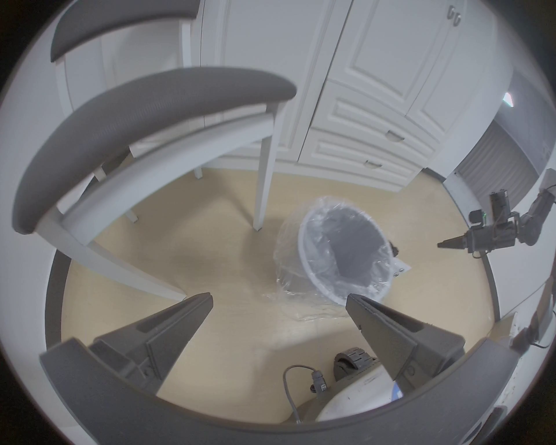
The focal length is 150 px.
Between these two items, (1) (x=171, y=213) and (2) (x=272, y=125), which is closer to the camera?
(2) (x=272, y=125)

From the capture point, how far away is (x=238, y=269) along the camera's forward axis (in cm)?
44.7

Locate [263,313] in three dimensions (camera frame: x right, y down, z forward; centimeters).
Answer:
(-4.1, 25.9, 39.2)

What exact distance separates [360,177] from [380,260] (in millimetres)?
627

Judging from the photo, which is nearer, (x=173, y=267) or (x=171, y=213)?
(x=173, y=267)

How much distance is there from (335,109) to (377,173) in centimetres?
47.7

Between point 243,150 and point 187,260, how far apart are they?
1.578ft

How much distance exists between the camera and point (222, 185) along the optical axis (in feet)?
2.021

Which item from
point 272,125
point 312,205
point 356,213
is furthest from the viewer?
point 356,213

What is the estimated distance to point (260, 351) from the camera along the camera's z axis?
33.2 centimetres

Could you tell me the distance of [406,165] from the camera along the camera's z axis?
663 millimetres

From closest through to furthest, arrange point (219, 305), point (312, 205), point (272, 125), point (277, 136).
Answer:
point (272, 125)
point (277, 136)
point (312, 205)
point (219, 305)

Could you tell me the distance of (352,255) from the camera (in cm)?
38.4

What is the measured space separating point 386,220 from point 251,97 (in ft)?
2.782

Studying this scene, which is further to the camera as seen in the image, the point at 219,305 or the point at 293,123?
the point at 293,123

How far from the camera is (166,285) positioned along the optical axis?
0.284 m

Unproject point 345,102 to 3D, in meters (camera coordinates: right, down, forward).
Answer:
(0.242, -0.434, 0.418)

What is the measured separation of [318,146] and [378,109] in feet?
0.966

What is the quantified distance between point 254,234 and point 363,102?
0.634 metres

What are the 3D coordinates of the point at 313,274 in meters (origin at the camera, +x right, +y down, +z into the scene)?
(0.058, 0.084, 0.236)

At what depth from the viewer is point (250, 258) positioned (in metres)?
0.472

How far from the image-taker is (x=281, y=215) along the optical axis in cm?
59.2

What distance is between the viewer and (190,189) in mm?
575
